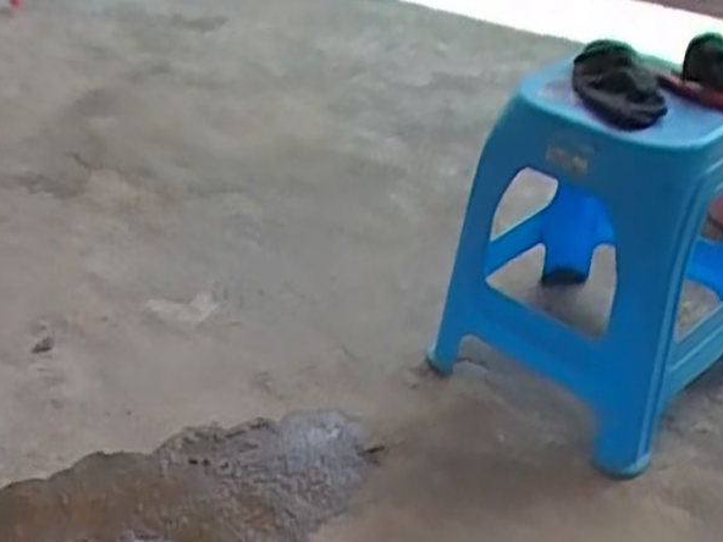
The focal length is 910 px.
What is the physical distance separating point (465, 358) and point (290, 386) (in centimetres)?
25.6

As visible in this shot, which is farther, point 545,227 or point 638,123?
point 545,227

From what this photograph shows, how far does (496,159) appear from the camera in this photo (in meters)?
1.093

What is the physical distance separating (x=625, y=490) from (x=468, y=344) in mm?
296

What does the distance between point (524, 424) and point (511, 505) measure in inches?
5.75

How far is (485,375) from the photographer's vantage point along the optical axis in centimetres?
129.1

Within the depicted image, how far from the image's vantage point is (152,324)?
1.372 m

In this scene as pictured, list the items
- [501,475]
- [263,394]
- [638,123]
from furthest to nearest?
[263,394] > [501,475] > [638,123]

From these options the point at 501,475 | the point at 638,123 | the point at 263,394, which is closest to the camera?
the point at 638,123

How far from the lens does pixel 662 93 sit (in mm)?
1106

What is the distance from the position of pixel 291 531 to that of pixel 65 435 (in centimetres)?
36.0

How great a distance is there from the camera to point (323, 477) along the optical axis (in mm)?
1152

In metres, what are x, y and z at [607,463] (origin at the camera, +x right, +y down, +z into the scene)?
(0.307, 0.240, 1.125)

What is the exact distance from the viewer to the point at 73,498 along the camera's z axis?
1.146 meters

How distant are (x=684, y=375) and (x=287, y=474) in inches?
20.50

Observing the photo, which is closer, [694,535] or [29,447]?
[694,535]

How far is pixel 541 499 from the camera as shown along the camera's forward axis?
1.112m

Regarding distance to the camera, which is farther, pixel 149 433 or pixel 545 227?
pixel 545 227

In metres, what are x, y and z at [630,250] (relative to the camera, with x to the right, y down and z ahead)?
(0.320, -0.024, 1.073)

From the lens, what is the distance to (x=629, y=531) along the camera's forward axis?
1.061m

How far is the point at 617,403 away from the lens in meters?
1.118

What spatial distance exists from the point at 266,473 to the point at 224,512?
0.246 ft

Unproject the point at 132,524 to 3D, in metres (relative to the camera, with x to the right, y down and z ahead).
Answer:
(-0.277, 0.306, 1.098)
